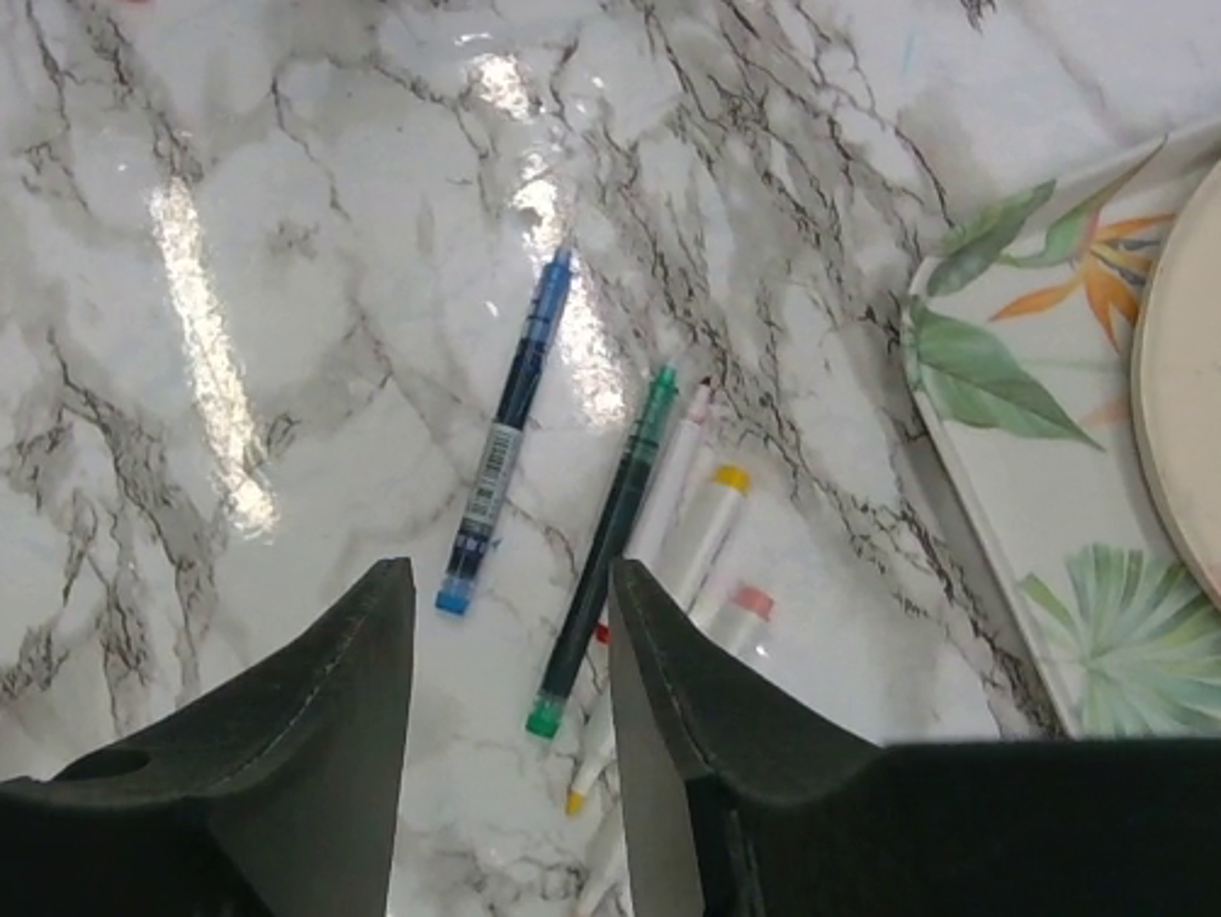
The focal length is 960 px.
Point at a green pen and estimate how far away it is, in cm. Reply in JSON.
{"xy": [616, 524], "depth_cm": 28.3}
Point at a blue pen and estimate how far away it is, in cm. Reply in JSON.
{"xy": [502, 451], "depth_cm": 28.5}
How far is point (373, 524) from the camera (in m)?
0.290
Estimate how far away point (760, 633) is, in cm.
28.8
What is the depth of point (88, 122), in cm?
30.5
